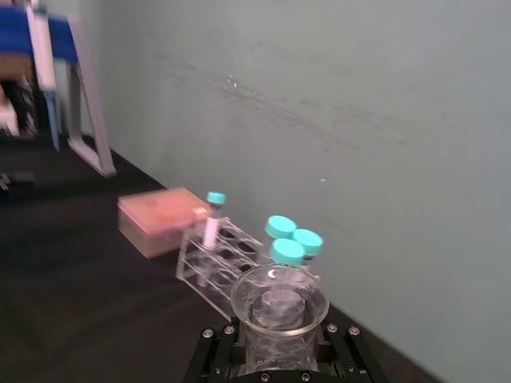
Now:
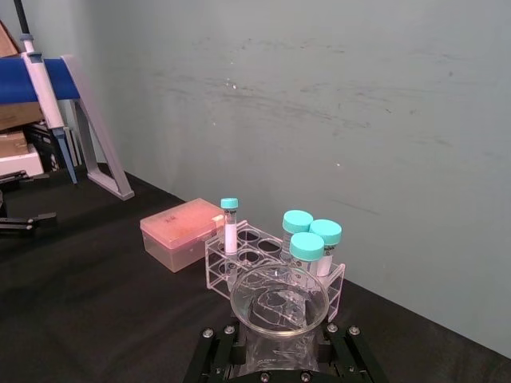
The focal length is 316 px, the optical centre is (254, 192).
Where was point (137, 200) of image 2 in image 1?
[116, 178]
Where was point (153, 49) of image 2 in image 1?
[160, 32]
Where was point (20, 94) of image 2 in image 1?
[16, 47]
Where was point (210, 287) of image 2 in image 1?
[181, 278]
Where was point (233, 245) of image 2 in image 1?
[212, 240]
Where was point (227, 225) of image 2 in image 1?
[210, 219]
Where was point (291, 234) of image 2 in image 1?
[273, 238]
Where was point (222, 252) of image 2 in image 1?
[201, 245]
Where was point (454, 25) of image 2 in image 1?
[454, 70]
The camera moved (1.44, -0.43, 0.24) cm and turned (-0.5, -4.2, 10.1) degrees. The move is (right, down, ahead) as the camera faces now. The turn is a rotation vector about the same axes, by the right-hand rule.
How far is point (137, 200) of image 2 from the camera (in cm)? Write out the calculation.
Match in image 1: (116, 178)
Lens distortion: small
Without the rotation = (116, 178) rotated by (0.5, 4.2, -10.1) degrees = (142, 197)
Parallax in x = 142 − 137 = 5 px, too small to triangulate
Depth ≈ 65.5 cm
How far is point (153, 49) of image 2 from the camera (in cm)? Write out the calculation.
Match in image 1: (160, 32)
Lens distortion: small
Without the rotation = (160, 32) rotated by (0.5, 4.2, -10.1) degrees = (158, 49)
Parallax in x = 158 − 153 = 5 px, too small to triangulate
Depth ≈ 102.3 cm
